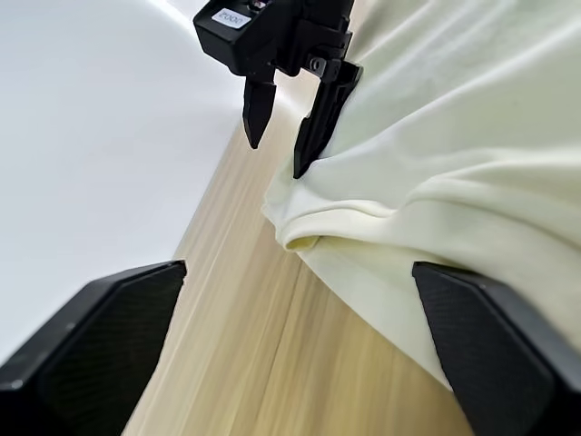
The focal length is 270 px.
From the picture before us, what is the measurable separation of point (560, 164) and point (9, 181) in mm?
626

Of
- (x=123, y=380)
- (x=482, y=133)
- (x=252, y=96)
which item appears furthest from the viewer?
(x=252, y=96)

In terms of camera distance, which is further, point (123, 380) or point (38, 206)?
point (38, 206)

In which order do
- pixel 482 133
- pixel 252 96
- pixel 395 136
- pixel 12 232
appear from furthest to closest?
pixel 12 232 → pixel 252 96 → pixel 395 136 → pixel 482 133

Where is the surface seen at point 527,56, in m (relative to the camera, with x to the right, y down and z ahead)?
(0.074, -0.057, 0.086)

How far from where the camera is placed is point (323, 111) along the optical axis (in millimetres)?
214

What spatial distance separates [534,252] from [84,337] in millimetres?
103

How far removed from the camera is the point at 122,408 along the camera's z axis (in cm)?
6.5

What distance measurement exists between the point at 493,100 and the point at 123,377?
13.4cm

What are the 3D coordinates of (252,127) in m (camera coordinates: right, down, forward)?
(-0.041, -0.106, 0.264)

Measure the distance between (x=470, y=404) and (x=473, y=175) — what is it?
6.1 centimetres

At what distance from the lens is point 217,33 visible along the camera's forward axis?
16.0 cm

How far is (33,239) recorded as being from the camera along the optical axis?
428 millimetres

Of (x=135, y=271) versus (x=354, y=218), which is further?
(x=354, y=218)

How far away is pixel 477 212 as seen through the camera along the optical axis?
8.0 cm

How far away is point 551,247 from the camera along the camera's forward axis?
2.63 inches

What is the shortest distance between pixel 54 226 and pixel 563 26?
60.3 cm

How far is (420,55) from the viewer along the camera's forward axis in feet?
0.45

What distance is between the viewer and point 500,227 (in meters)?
0.07

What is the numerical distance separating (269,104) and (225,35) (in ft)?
0.33

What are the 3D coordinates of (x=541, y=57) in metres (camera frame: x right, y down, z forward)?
(0.074, -0.054, 0.081)

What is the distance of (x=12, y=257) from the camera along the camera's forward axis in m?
0.41
